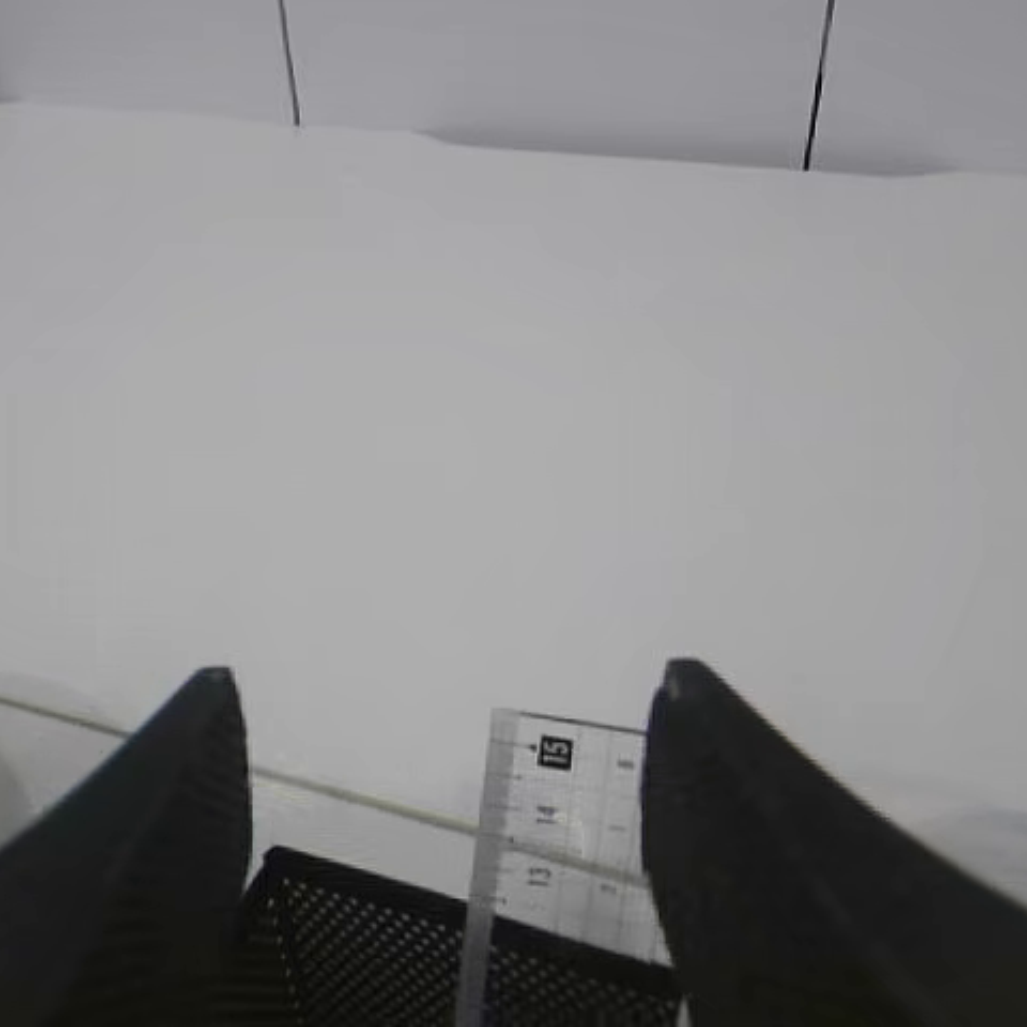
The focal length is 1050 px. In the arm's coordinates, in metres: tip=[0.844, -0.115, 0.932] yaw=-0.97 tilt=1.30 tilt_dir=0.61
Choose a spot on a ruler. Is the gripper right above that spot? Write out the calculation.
Ruler: pixel (557, 835)
Going straight down, the gripper lands at: (457, 966)
Gap right in the image: about 0.016 m
Gap up in the image: about 0.010 m
Image right, in the arm's axes = (cos(yaw), sin(yaw)) = (cos(-0.97), sin(-0.97)) = (0.565, -0.825)
Image up, in the arm's axes = (-sin(yaw), cos(yaw)) = (0.825, 0.565)
Move = gap right * image right + gap up * image up = 0.016 * (0.565, -0.825) + 0.010 * (0.825, 0.565) = (0.017, -0.008) m
Goal = tip + move = (0.844, -0.115) + (0.017, -0.008) = (0.861, -0.123) m
Distance to move = sqrt(0.017^2 + (-0.008)^2) = 0.019 m
Lined up (within 0.02 m)? 0.019 < 0.02, so yes
